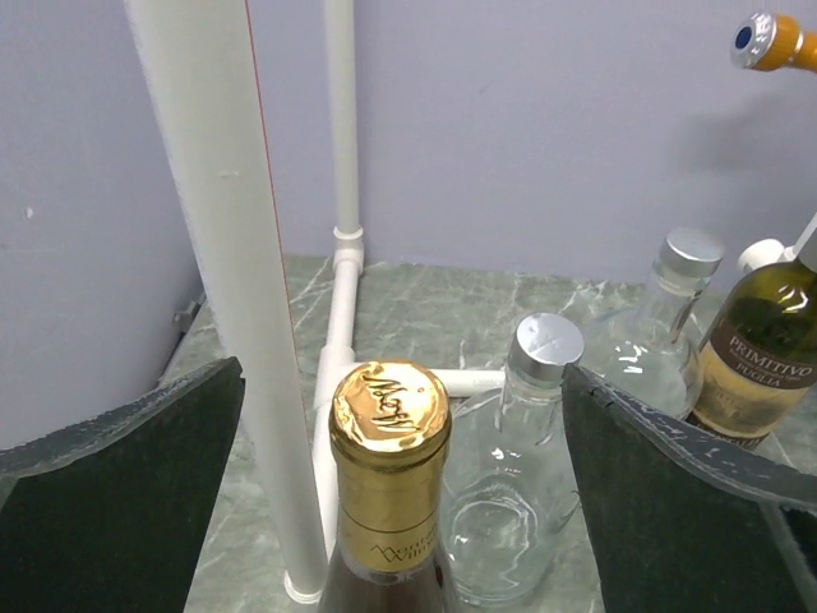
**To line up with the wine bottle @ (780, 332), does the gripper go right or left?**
right

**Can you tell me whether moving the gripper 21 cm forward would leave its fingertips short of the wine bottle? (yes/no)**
no

